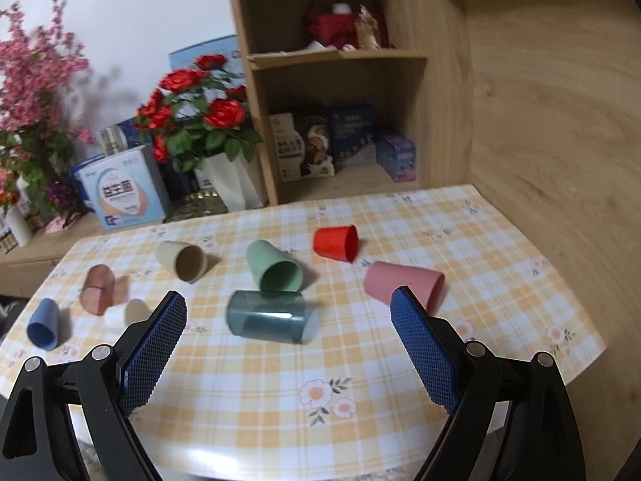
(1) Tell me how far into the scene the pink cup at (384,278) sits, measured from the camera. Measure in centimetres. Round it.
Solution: It's roughly 36 cm from the lens.
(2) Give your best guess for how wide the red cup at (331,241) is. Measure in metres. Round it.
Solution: Something like 0.05 m.
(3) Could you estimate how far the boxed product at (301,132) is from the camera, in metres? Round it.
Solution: Approximately 0.80 m.
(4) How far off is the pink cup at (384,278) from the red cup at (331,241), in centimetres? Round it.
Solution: Just about 13 cm.
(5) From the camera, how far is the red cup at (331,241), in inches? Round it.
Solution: 18 in or so.
